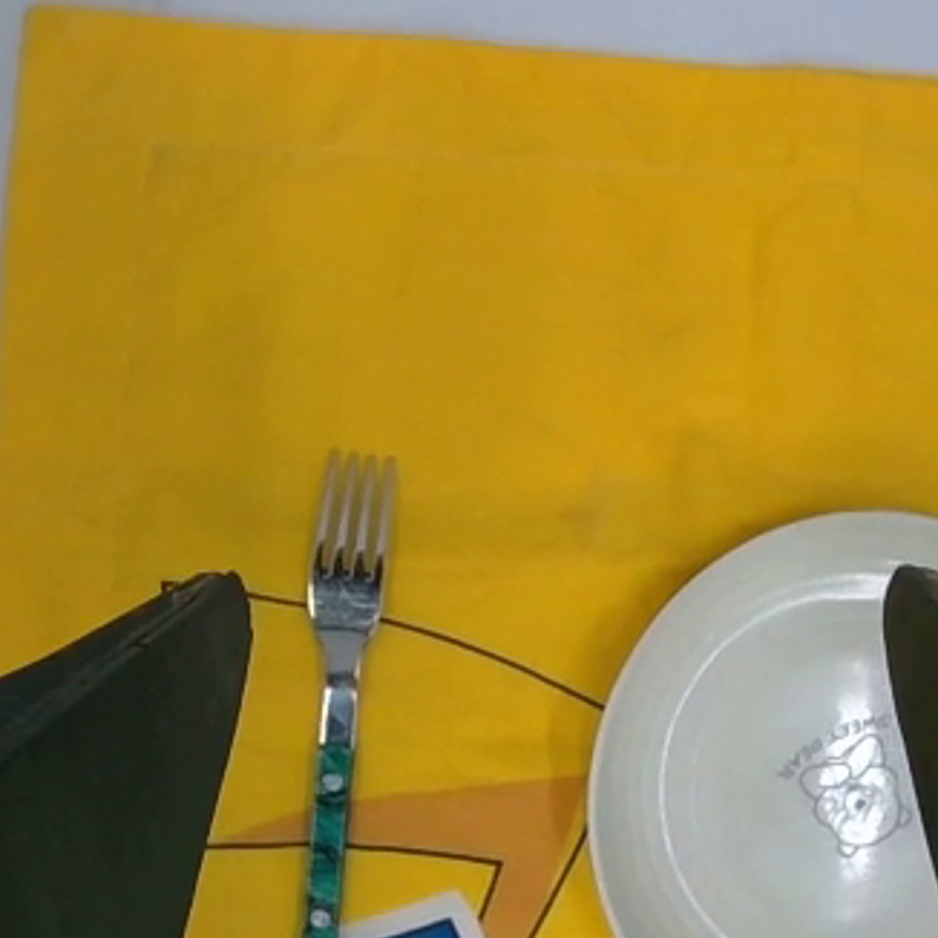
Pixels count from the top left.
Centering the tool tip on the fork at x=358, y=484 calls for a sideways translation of 7 cm to the left.
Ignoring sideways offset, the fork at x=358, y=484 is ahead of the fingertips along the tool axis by 16 cm.
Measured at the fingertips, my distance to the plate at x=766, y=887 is 29 cm.
